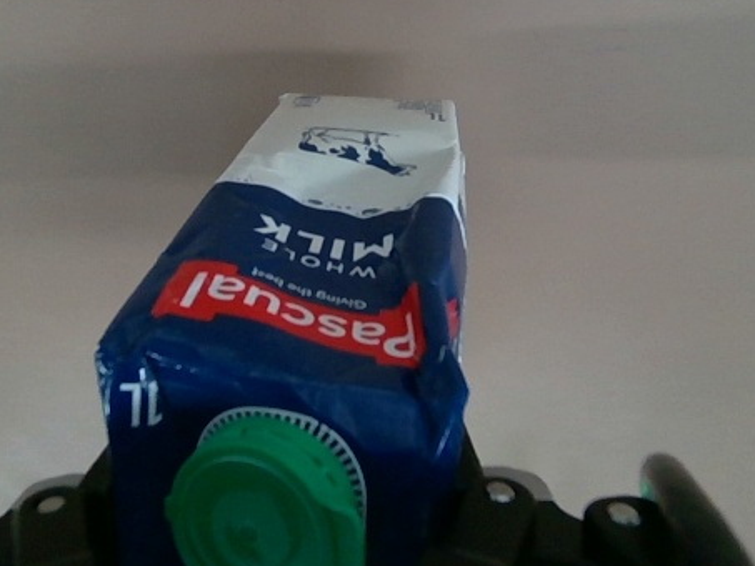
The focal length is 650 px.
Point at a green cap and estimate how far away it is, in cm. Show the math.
Location: (265, 506)
Edges: (165, 498), (362, 498)
Apparent size = 362 - 165 = 197 px
True size ≈ 3.3 cm
Distance from the camera = focal length · true size / apparent size = 650 · 3.3 / 197 = 10.9 cm
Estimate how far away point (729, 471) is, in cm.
52.5
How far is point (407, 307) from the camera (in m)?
0.13
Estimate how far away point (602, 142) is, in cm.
39.5
